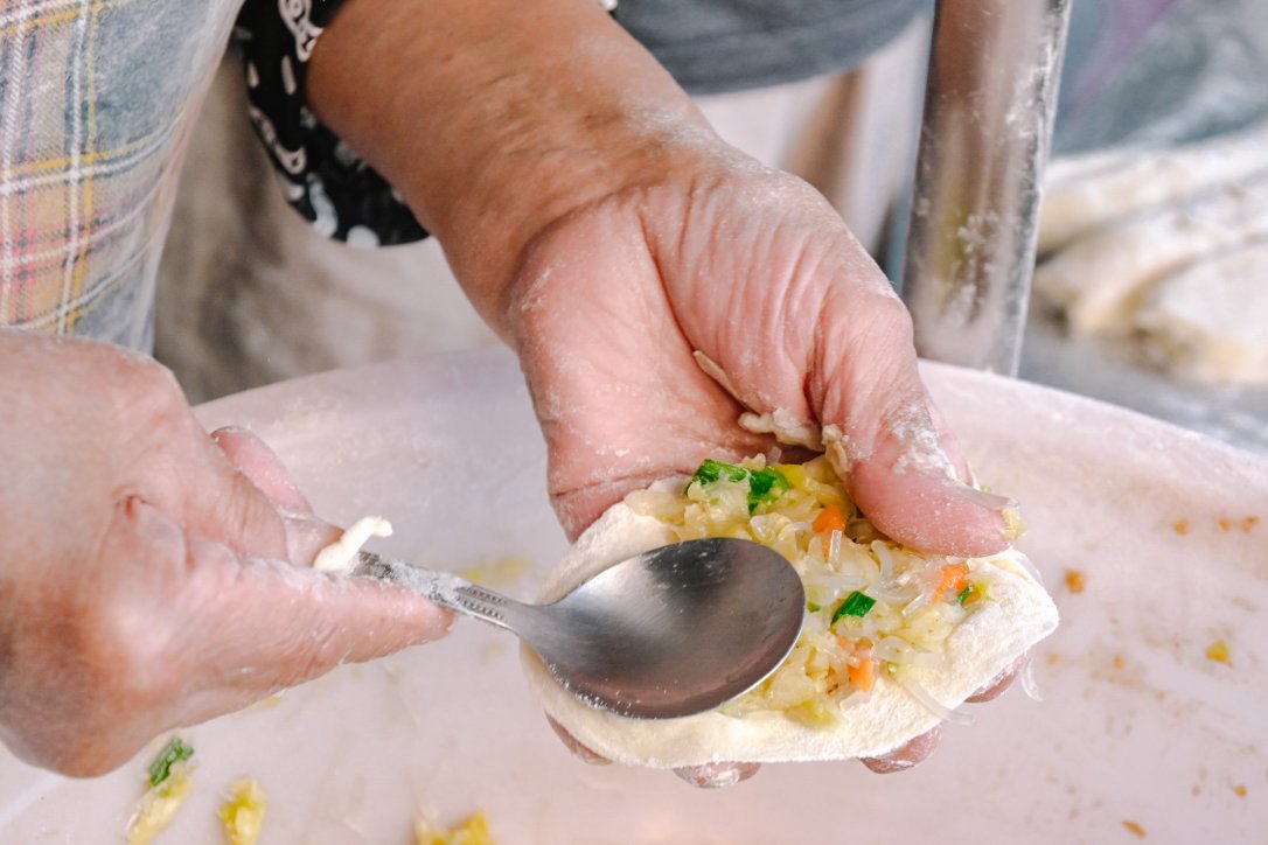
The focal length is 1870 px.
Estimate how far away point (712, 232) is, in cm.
45.4
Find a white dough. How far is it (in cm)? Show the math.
Position in the image: (771, 727)
Opposite edges: (531, 685), (1052, 628)
Size in pixels = sqrt((1052 - 531)^2 + (685 - 628)^2) = 524 px
Actual size: about 11.7 cm
Distance from the camera = focal length * actual size / size in pixels = 1870 * 11.7 / 524 = 41.8 cm
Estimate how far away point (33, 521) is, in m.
0.326
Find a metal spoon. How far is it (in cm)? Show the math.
Position in the image: (646, 622)
Opposite edges: (353, 573), (798, 630)
Size in pixels = sqrt((798 - 353)^2 + (630 - 573)^2) = 449 px
Actual size: about 10.1 cm
Distance from the camera = focal length * actual size / size in pixels = 1870 * 10.1 / 449 = 42.1 cm
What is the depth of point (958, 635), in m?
0.425
